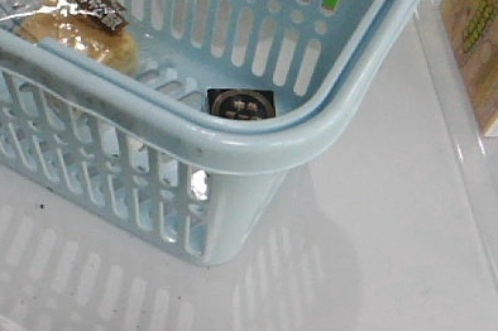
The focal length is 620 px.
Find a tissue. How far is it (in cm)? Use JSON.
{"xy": [240, 105], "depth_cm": 48.3}
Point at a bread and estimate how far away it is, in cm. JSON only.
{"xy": [84, 32], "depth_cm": 47.9}
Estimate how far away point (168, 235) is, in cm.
43.0
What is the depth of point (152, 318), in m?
0.430
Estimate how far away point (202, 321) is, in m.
0.431
